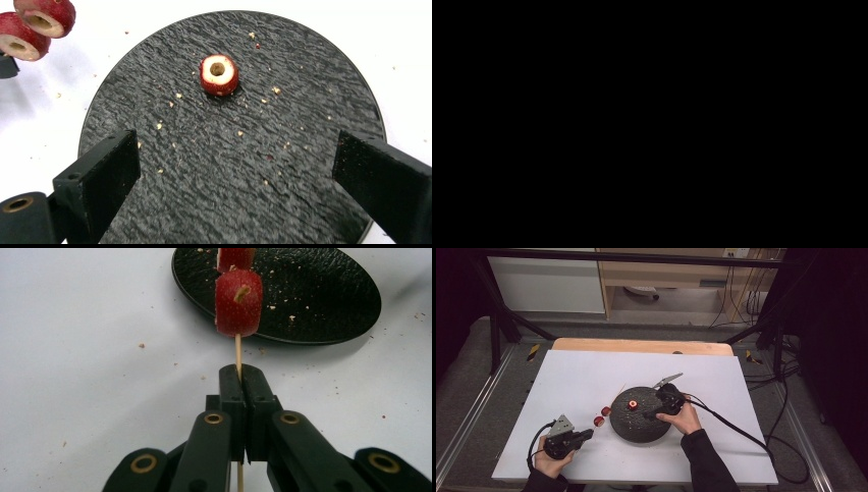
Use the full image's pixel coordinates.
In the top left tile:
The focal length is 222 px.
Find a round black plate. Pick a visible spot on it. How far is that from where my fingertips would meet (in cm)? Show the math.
Where the fingertips would meet: at (233, 134), depth ≈ 11.2 cm
Round black plate: at (284, 92), depth ≈ 16.5 cm
Ahead = object depth − fingertip depth = 16.5 − 11.2 = 5.3 cm
Right of the fingertips ≈ 4.3 cm
Down from the fingertips ≈ -2.9 cm
Total distance = √(ahead² + right² + down²) = √(5.3² + 4.3² + (-2.9)²) = 7.4 cm
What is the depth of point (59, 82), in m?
0.222
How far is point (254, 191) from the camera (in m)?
0.145
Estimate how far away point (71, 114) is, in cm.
20.5
